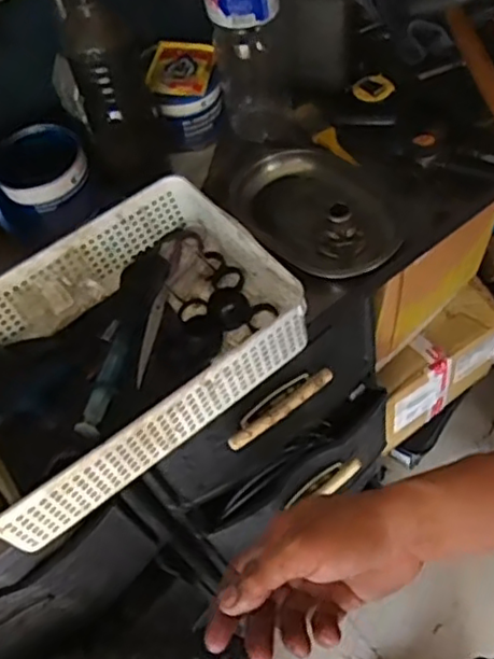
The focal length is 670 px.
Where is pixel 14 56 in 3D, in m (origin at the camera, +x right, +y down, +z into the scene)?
(-0.259, -0.311, 0.759)

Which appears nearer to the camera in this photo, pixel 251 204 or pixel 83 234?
pixel 83 234

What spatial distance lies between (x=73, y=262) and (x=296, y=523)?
1.350 feet

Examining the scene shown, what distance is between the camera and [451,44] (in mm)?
797

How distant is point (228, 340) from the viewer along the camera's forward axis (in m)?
0.70

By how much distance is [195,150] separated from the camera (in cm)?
87.6

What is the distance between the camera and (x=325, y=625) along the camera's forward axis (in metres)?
0.49

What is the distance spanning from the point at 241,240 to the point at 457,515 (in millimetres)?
348

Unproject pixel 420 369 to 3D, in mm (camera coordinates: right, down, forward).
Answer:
(292, 62, 1113)

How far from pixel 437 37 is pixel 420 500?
0.61 metres

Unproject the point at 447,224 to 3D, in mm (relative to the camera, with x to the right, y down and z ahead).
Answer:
(238, -126, 764)

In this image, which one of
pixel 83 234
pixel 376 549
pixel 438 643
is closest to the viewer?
pixel 376 549

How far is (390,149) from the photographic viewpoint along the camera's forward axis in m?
0.82

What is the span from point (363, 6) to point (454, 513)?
27.56 inches

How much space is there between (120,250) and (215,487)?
0.32 metres

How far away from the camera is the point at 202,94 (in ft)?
2.64

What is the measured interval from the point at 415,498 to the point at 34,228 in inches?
22.03

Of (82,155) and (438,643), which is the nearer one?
(82,155)

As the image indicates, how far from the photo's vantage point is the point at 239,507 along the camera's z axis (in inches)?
34.46

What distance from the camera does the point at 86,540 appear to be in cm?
71.5

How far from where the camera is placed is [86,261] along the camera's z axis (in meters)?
0.75

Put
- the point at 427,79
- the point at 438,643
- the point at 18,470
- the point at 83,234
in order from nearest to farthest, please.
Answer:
the point at 18,470 < the point at 83,234 < the point at 427,79 < the point at 438,643

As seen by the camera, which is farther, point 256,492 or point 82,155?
point 256,492
